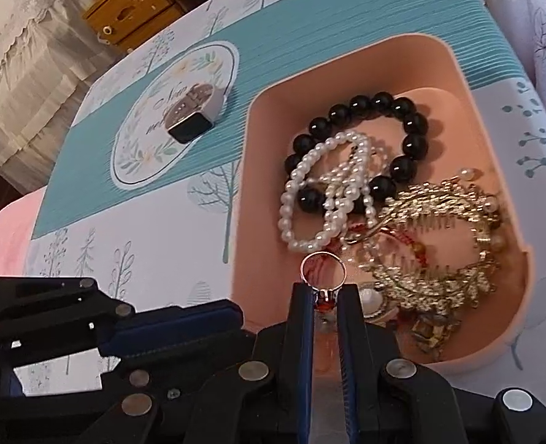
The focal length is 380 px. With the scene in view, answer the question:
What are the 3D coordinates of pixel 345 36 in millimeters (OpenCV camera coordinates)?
(60, -160, 293)

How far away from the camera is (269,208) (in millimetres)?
224

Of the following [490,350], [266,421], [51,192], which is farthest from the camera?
[51,192]

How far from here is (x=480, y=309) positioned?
0.489 feet

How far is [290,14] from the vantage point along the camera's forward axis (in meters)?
0.363

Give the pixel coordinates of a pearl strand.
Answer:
[323,183]

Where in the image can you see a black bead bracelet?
[366, 113]

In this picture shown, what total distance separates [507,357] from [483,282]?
3.7cm

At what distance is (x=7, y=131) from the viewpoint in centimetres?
160.3

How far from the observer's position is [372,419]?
6.8cm

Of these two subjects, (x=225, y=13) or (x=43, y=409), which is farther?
(x=225, y=13)

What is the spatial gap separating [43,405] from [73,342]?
5.3cm

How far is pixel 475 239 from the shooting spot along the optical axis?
162mm

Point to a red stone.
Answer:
[323, 272]

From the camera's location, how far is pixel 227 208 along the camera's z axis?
0.279m

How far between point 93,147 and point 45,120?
1307 millimetres

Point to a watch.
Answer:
[194, 119]

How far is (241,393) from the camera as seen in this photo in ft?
0.240

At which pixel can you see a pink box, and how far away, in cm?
[427, 45], 18.7 cm

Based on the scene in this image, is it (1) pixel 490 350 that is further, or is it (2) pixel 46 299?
(2) pixel 46 299

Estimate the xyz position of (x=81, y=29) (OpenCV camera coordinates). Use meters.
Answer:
(-0.767, -0.721, 1.181)

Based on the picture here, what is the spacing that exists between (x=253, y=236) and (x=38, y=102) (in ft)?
5.410
